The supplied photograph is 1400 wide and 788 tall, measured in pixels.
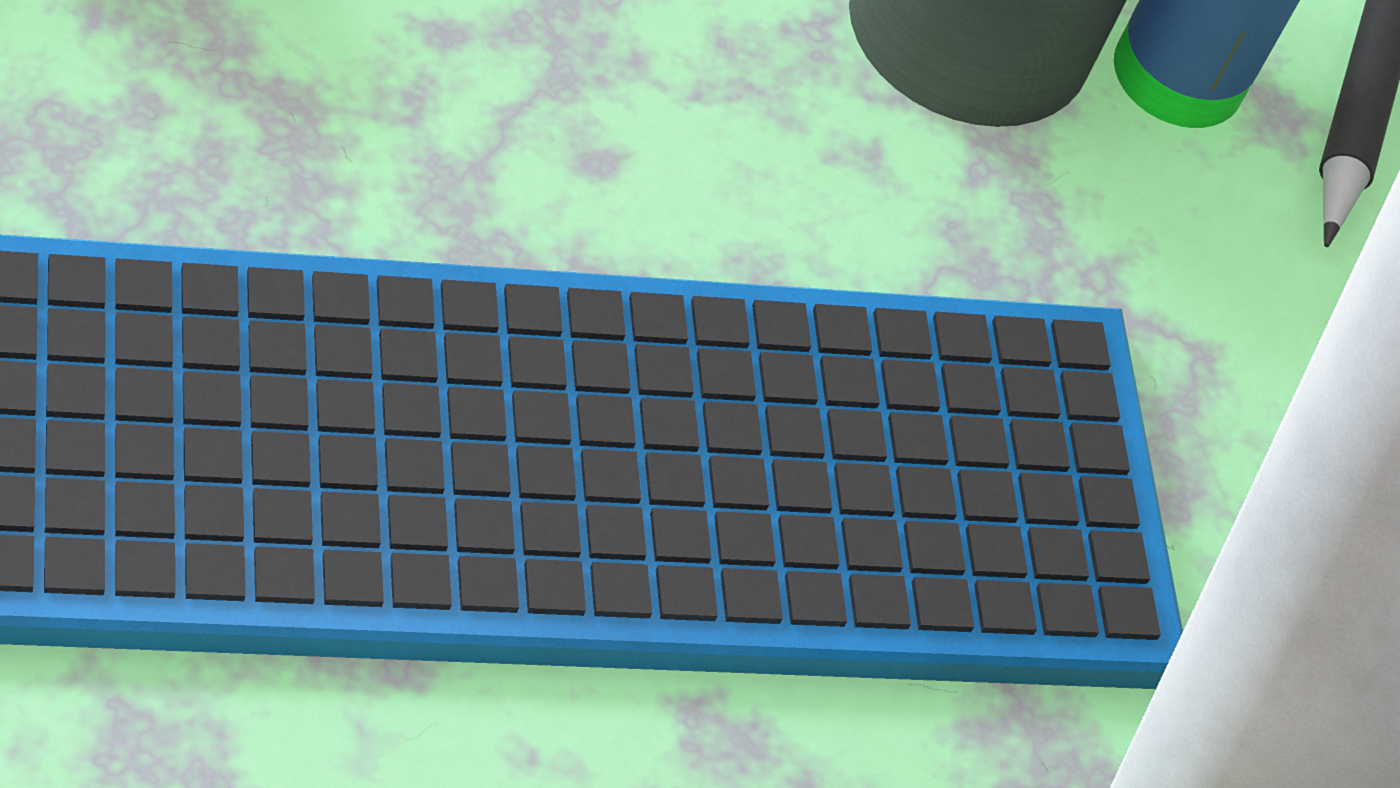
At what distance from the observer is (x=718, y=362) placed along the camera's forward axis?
1063 millimetres

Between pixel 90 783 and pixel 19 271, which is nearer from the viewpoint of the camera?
pixel 90 783

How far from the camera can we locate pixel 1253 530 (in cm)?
69.4

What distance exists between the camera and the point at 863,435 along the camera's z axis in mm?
1060

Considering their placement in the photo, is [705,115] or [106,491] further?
[705,115]

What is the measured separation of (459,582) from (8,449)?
0.424 feet

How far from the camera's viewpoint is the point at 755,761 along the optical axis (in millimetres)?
1009

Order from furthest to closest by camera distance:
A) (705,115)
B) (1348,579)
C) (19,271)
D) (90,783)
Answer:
1. (705,115)
2. (19,271)
3. (90,783)
4. (1348,579)

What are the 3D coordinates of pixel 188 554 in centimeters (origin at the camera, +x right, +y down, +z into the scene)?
(-14.0, 4.4, 98.3)

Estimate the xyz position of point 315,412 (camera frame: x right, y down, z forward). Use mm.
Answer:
(-109, 5, 1023)

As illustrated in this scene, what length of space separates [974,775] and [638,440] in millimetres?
137

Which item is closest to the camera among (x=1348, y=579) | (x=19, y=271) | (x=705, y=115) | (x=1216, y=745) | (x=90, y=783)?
(x=1348, y=579)

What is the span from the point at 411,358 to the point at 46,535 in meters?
0.121

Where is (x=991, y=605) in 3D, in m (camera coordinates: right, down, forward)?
(0.084, 0.061, 1.036)

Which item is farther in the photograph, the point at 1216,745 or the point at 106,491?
the point at 106,491

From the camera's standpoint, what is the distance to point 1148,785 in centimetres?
76.0

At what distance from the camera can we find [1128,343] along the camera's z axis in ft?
3.694

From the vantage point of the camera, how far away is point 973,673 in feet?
3.392

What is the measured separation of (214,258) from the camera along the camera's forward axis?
1045 mm

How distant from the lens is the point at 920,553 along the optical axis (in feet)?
3.415

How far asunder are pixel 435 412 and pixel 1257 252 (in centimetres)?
29.2

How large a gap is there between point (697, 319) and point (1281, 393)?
19.4 cm

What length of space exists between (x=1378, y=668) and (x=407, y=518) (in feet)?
1.275
